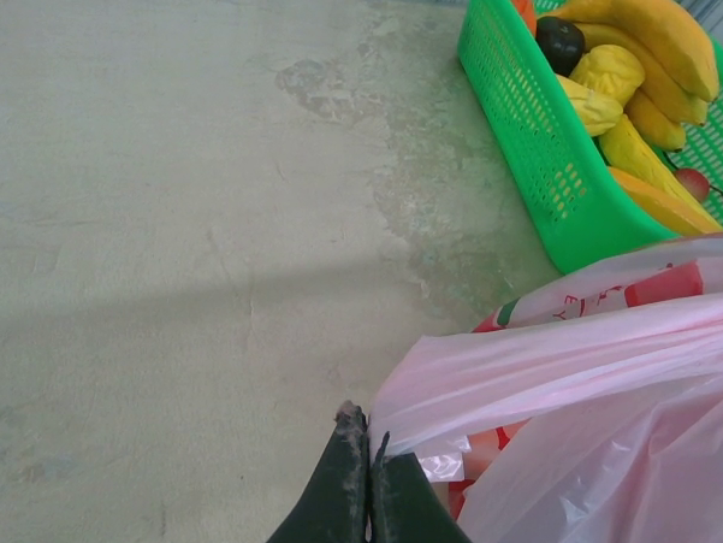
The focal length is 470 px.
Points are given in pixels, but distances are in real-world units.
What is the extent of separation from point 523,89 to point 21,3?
0.386 metres

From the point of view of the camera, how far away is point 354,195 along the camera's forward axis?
0.343m

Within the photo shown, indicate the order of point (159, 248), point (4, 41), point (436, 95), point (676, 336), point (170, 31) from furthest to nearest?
point (436, 95) → point (170, 31) → point (4, 41) → point (159, 248) → point (676, 336)

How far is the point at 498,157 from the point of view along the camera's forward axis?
0.419 meters

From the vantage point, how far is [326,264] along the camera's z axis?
0.303 m

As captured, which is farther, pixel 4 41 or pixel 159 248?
pixel 4 41

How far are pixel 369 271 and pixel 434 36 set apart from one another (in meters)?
0.329

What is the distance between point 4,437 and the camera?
0.203 m

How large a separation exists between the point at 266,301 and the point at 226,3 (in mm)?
311

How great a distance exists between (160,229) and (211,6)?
0.253 meters

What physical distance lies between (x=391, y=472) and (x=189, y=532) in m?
0.178

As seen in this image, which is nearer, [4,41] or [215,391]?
[215,391]

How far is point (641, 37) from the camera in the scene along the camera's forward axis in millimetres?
450

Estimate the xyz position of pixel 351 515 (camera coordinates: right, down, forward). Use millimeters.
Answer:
(-1, 31, 59)

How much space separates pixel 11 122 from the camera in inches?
11.37

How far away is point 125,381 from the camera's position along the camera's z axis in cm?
23.0

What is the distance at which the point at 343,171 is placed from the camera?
35.2 cm

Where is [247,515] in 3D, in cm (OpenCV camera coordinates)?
(-5.3, 11.2, 21.5)

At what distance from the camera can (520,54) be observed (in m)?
0.351

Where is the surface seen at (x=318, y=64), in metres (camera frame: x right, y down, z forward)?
(-0.039, -0.185, 0.416)

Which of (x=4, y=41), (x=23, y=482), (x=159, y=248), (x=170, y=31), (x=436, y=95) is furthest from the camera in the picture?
(x=436, y=95)

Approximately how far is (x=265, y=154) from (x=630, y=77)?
35.9 centimetres

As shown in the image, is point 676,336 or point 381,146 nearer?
point 676,336
